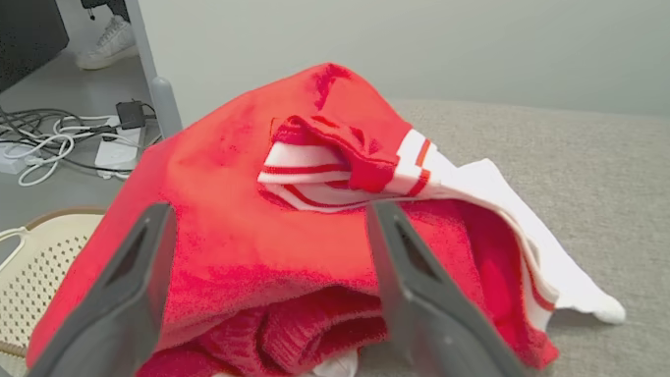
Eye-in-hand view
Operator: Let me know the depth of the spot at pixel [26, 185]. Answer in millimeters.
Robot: 957 mm
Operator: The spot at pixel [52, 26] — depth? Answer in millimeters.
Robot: 1504 mm
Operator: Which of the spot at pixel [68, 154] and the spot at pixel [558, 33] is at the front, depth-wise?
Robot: The spot at pixel [558, 33]
